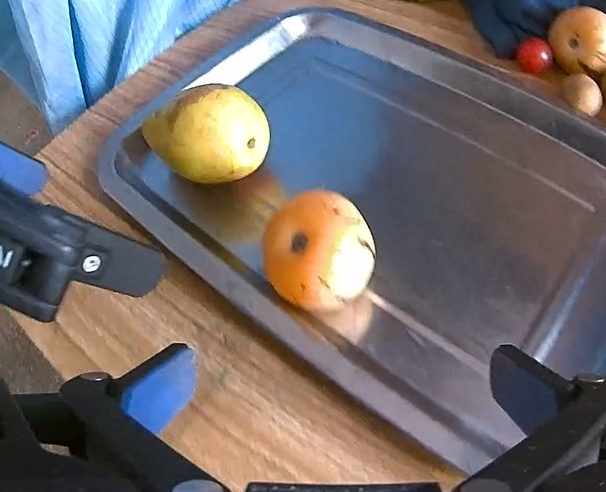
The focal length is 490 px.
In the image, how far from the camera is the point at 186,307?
0.766 feet

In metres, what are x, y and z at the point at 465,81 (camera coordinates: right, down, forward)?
(0.099, -0.103, 0.280)

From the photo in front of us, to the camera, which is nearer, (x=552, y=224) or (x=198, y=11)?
(x=552, y=224)

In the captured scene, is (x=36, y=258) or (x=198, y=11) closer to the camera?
(x=36, y=258)

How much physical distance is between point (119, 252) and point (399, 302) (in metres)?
0.13

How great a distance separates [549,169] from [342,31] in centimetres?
17.5

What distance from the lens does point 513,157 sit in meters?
0.25

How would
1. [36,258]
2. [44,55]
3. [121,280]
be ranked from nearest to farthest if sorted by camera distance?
[36,258] → [121,280] → [44,55]

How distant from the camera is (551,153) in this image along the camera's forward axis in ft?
0.82

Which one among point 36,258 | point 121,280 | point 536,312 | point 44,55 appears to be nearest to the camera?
point 36,258

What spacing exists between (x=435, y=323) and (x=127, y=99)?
0.27 m

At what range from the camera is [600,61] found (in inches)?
9.90

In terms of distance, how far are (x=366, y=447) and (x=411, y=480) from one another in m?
0.02

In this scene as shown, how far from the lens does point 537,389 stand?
9.7cm

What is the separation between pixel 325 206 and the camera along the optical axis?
7.71 inches

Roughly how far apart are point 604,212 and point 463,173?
8.1 cm

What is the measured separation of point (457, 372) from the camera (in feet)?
0.64

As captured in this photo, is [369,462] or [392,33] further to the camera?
[392,33]

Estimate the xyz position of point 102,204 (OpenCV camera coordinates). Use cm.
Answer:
(-12.2, -2.4, 27.9)

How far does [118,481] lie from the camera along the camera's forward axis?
0.06 m

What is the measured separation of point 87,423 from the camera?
0.236ft

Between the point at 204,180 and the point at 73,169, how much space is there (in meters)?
0.12

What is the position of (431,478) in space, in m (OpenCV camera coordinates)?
(0.049, 0.093, 0.175)
